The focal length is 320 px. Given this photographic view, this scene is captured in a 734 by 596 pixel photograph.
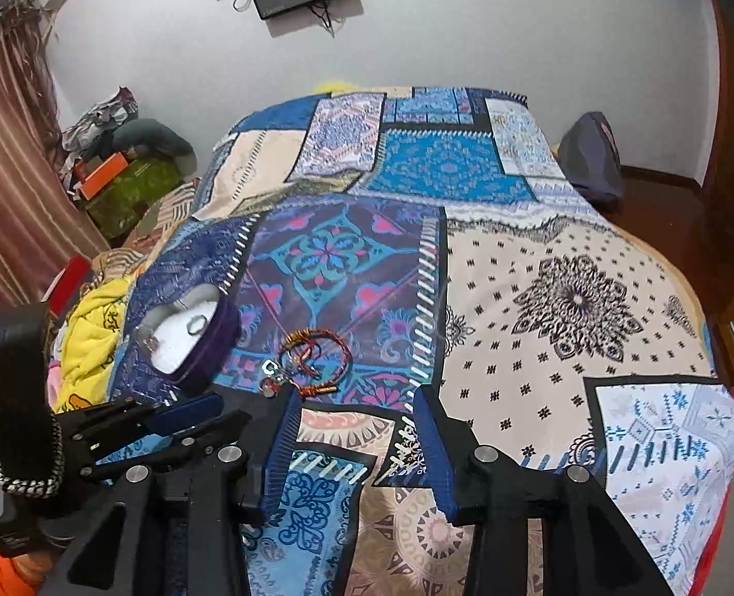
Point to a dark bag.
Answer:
(592,160)

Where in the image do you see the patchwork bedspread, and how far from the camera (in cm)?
(543,310), 18.8 cm

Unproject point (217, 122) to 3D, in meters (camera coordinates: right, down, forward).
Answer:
(-0.768, -0.934, 1.355)

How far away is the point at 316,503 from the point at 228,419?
75 millimetres

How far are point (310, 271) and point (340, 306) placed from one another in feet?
0.146

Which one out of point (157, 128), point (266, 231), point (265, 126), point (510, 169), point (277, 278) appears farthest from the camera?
point (157, 128)

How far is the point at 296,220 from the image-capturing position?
329mm

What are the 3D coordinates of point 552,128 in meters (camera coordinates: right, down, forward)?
(0.886, -0.814, 1.168)

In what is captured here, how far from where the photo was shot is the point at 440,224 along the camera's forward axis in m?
0.303

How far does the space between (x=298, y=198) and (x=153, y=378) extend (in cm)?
27.1

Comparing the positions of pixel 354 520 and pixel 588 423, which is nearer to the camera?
pixel 588 423

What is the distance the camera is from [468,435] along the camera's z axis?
8.5cm

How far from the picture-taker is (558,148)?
1.178 meters

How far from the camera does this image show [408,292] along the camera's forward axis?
25.5 cm

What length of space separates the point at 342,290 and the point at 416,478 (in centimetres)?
16.1

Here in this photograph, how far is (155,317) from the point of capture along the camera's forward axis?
0.268 metres

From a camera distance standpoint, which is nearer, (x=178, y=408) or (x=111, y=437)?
(x=111, y=437)

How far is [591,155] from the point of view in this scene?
3.260 ft

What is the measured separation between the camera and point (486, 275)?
24.5cm
